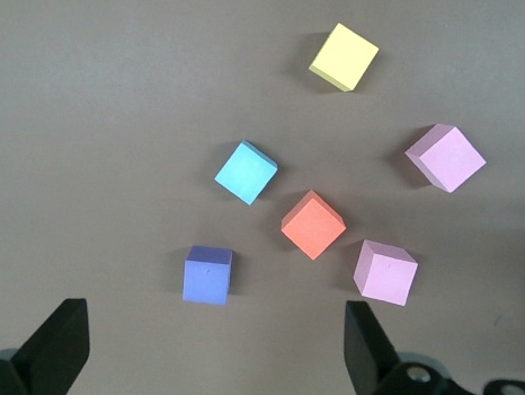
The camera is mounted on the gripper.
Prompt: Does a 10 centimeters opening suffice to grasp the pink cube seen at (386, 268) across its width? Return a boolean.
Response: True

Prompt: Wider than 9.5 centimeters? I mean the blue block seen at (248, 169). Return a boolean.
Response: False

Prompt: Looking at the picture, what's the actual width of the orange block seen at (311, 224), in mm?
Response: About 65 millimeters.

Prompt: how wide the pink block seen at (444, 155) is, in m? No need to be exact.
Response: About 0.07 meters.

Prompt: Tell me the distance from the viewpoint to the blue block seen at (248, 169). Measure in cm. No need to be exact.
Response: About 57 centimeters.

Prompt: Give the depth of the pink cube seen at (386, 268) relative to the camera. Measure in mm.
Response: About 580 millimeters.

